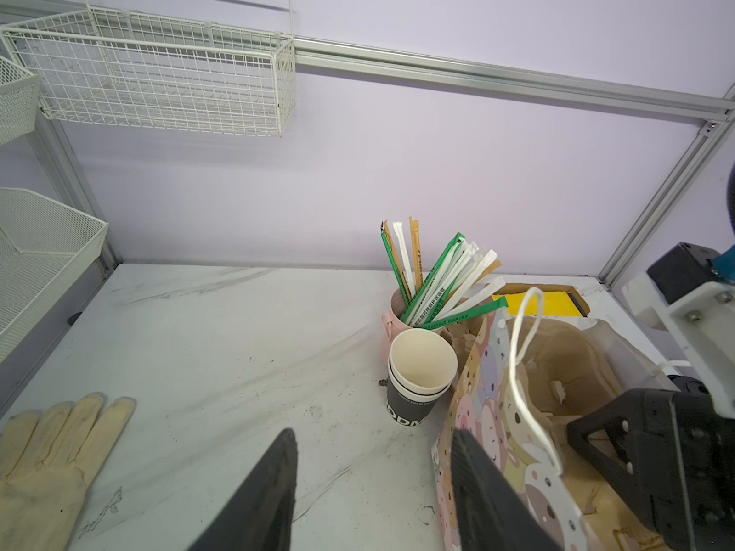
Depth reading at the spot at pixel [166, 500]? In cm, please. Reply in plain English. The z-distance from the camera to the spot at pixel [166, 500] is 38.0 cm.
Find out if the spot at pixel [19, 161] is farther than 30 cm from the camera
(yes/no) yes
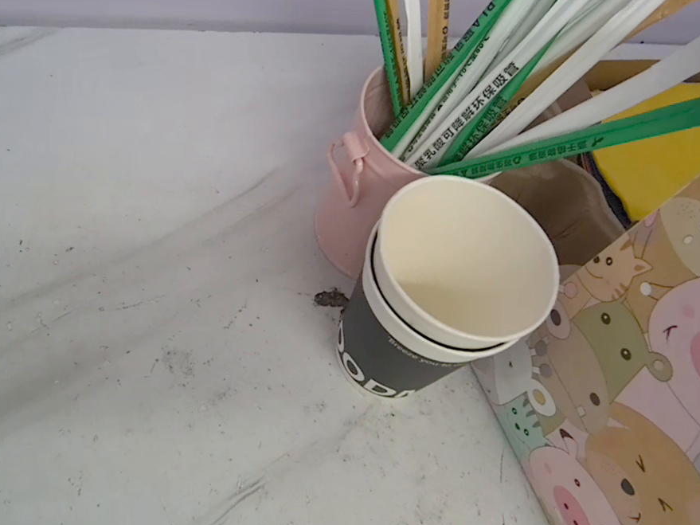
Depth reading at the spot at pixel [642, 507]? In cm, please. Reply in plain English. The z-distance from the camera to the spot at pixel [642, 507] is 28.8 cm.
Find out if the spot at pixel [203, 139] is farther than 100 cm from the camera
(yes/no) no
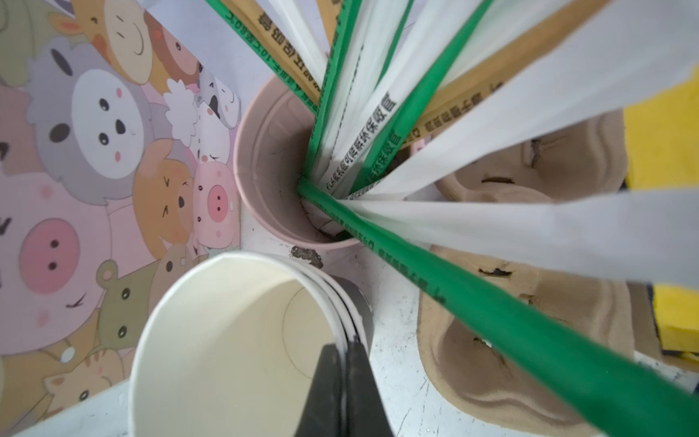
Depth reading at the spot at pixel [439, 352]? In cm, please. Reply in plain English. The z-distance from the camera to the spot at pixel [439, 352] is 17.0 cm.
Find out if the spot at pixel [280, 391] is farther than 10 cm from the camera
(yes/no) yes
